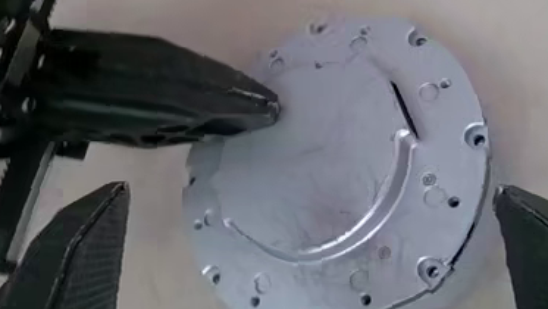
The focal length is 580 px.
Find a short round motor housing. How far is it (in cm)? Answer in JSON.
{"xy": [341, 219], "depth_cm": 14.8}
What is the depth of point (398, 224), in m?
0.145
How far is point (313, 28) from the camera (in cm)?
18.4
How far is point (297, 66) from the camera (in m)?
0.177
